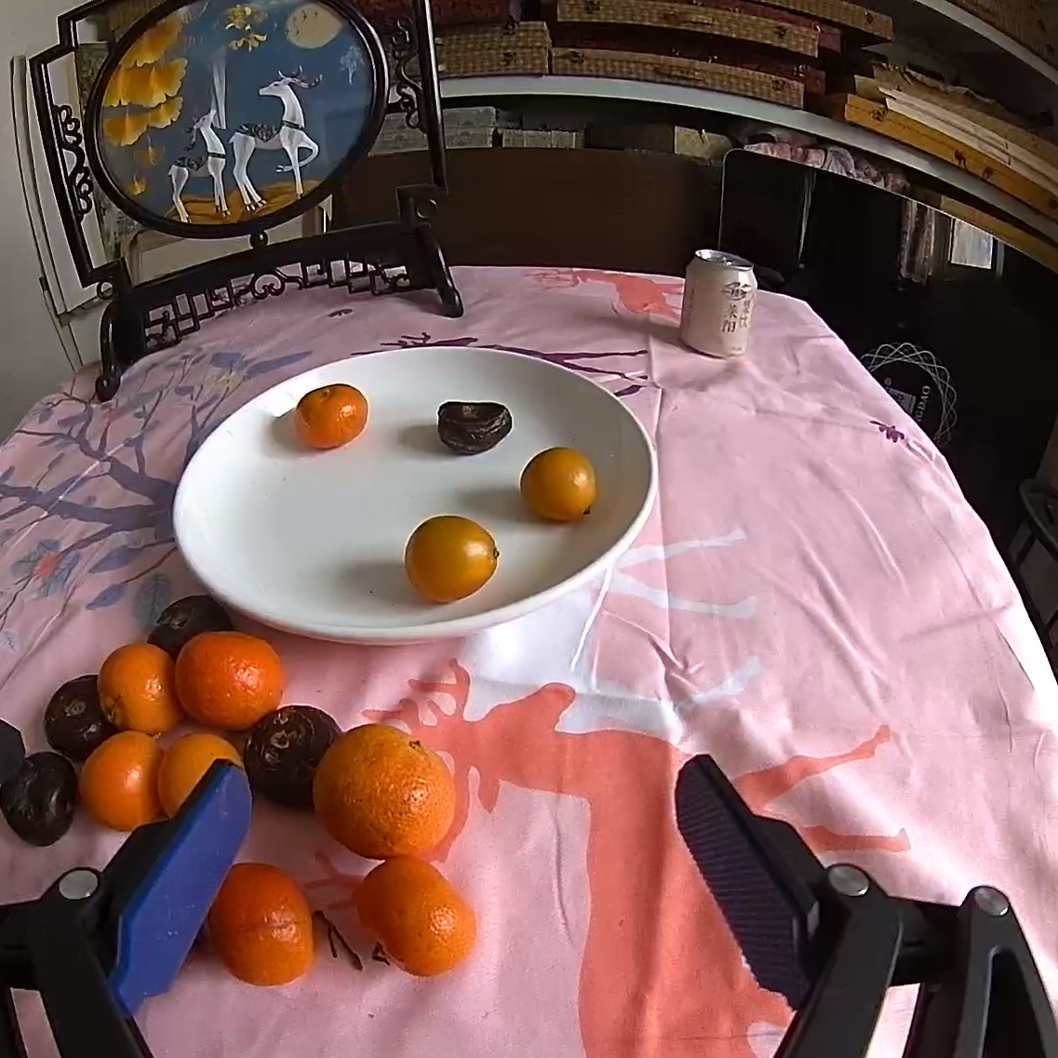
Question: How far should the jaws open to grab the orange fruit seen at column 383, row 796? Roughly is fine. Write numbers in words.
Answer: forty-four millimetres

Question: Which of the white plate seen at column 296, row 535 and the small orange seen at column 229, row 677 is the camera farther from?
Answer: the white plate

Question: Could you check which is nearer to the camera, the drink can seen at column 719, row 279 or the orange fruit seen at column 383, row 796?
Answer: the orange fruit

